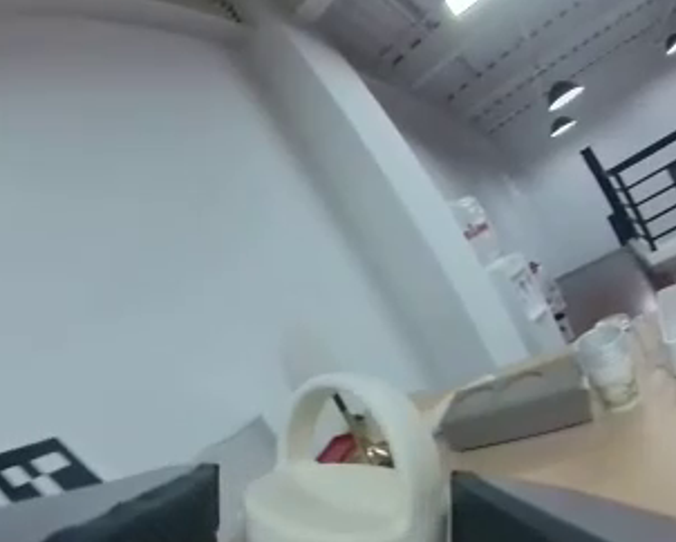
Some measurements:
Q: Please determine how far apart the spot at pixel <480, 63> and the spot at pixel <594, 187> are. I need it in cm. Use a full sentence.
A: The estimated distance from the spot at pixel <594, 187> to the spot at pixel <480, 63> is 229 cm.
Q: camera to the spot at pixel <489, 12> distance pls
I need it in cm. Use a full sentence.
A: Seen from the camera, the spot at pixel <489, 12> lies at a depth of 256 cm.
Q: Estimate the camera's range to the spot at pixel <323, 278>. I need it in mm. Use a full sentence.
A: From the viewpoint of this photo, the spot at pixel <323, 278> is 1173 mm away.
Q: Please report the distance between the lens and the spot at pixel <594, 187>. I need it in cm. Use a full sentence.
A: In camera coordinates, the spot at pixel <594, 187> has a depth of 406 cm.
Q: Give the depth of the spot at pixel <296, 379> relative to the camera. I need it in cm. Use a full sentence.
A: The spot at pixel <296, 379> lies at roughly 61 cm from the camera.
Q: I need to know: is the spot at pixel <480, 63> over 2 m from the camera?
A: yes
